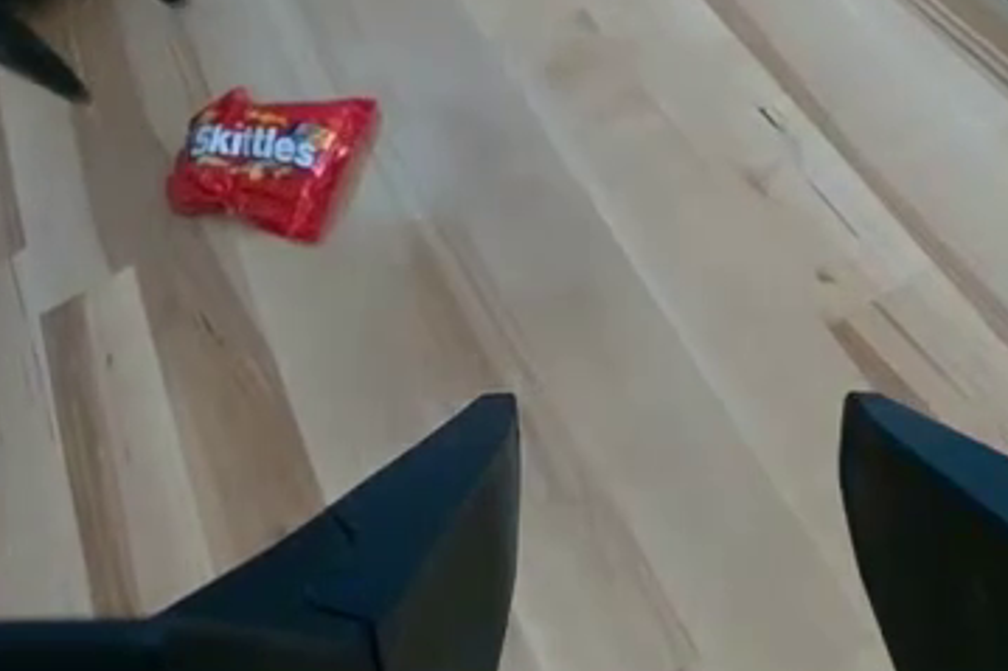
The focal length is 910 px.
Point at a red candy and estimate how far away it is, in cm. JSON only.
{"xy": [268, 150], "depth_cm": 37.9}
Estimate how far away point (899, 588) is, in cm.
8.9
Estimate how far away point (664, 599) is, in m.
0.277
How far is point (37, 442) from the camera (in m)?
0.349
